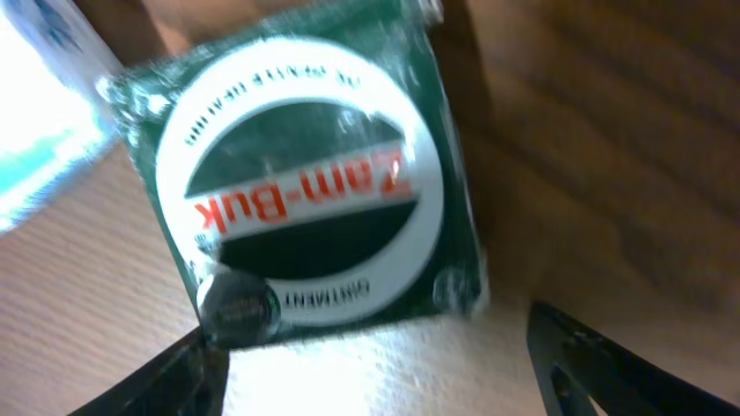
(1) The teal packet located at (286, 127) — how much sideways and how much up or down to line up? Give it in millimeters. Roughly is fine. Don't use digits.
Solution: Fourteen millimetres left, fifty-seven millimetres up
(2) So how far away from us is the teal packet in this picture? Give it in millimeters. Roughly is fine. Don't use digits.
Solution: Sixty-five millimetres
